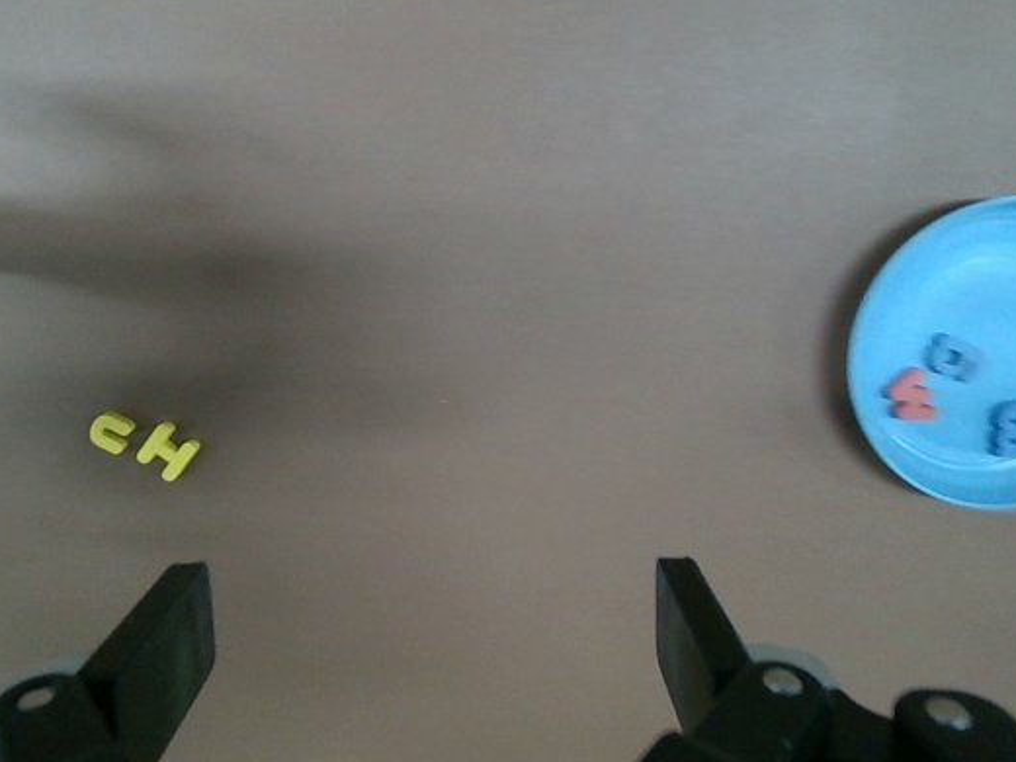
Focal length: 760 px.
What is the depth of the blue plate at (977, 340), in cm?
48.2
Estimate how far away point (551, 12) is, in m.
0.456
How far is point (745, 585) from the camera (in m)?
0.512
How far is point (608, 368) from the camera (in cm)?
49.0
